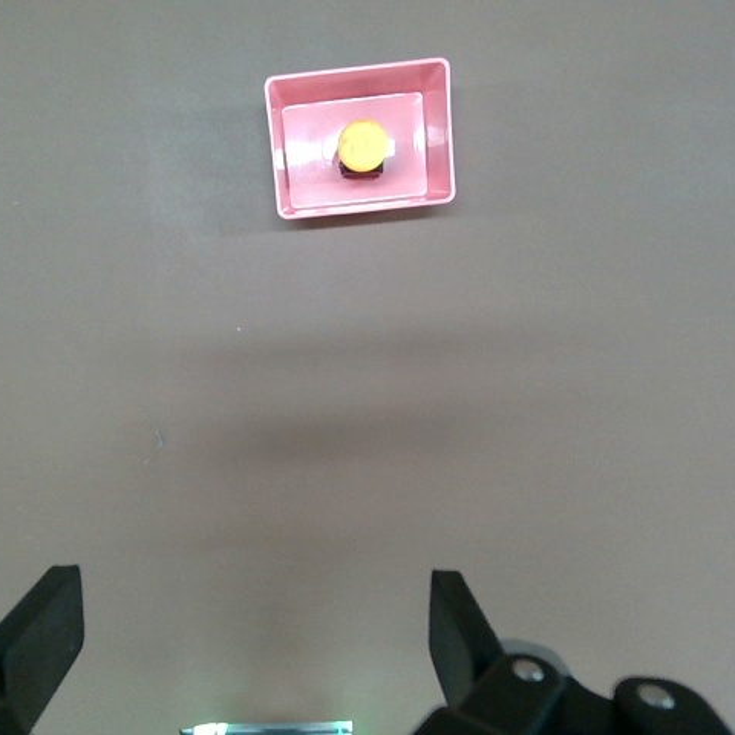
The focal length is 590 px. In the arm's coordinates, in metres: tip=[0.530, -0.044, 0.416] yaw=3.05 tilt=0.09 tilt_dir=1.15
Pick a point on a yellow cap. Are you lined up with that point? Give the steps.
Yellow cap: at (363, 141)
Spot straight below the gripper: (297, 346)
Offset right in the picture ≈ 0.055 m
Offset up in the picture ≈ 0.173 m
Picture right, in the arm's axes = (cos(yaw), sin(yaw)) = (cos(3.05), sin(3.05)) = (-0.996, 0.091)
Picture up, in the arm's axes = (-sin(yaw), cos(yaw)) = (-0.091, -0.996)
Move = offset right * picture right + offset up * picture up = 0.055 * (-0.996, 0.091) + 0.173 * (-0.091, -0.996) = (-0.071, -0.167) m
Goal = tip + move = (0.530, -0.044) + (-0.071, -0.167) = (0.459, -0.211) m
Length of the move = sqrt((-0.071)^2 + (-0.167)^2) = 0.181 m
Lined up (within 0.02 m)? 0.181 >= 0.02, so no
